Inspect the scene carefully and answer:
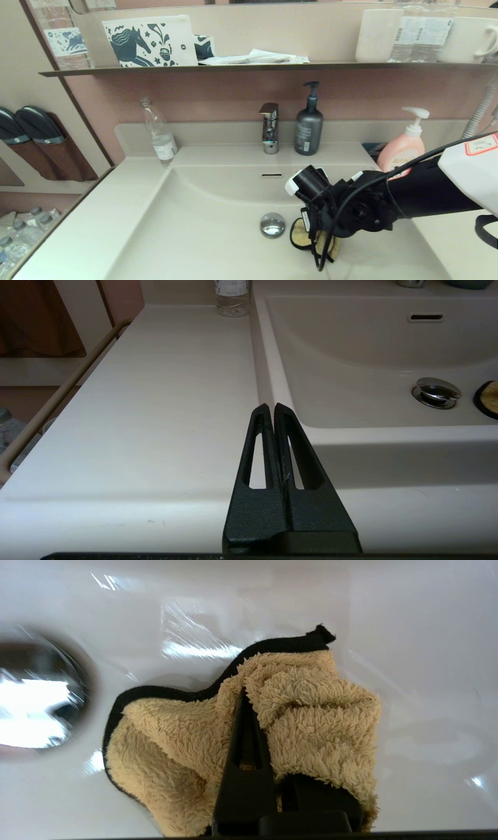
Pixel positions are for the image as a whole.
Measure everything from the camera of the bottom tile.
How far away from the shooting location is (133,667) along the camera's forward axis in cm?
14.4

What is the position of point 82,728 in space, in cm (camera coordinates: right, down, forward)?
(-10.0, 1.7, 14.8)

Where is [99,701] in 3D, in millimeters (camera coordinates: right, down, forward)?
(-89, 0, 147)

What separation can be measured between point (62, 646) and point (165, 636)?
0.185 ft

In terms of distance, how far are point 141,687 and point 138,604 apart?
47 mm

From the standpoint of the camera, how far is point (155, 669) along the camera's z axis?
14.6 centimetres

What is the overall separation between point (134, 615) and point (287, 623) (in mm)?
88

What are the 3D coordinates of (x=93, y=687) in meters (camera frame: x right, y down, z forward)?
(-0.091, -0.008, 0.145)

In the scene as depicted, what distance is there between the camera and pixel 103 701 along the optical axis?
14.8 centimetres

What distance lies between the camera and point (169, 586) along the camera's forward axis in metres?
0.140

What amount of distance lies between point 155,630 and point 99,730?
0.069m

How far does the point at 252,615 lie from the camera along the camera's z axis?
14.6cm

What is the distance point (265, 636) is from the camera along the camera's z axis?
0.149 metres

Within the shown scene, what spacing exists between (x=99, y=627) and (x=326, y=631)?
0.130 meters

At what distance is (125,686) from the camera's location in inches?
5.80

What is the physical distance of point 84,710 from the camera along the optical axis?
14.6 centimetres

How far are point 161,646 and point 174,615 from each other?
0.74 inches

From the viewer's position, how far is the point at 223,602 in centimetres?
14.4
